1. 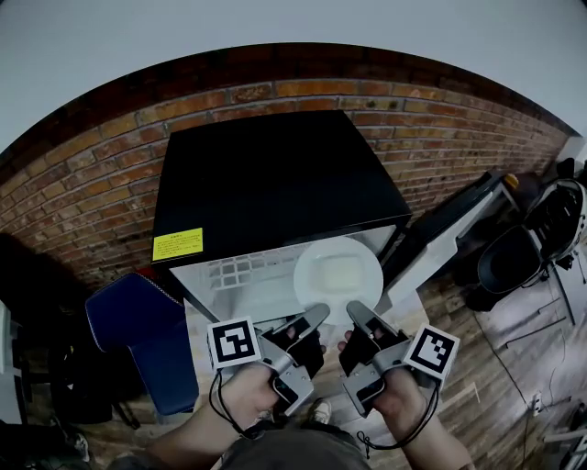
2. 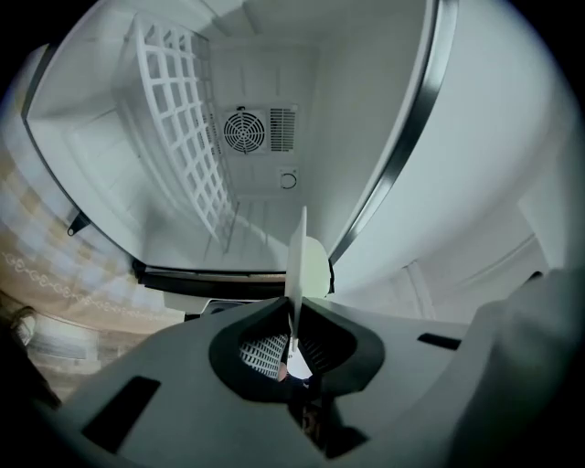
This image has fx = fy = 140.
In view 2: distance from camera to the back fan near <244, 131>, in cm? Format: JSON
{"value_cm": 22.1}

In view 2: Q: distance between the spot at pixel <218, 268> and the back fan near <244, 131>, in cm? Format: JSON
{"value_cm": 27.0}

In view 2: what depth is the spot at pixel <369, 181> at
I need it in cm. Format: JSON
{"value_cm": 10.6}

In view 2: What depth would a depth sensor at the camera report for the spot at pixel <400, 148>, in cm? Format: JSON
{"value_cm": 7.7}

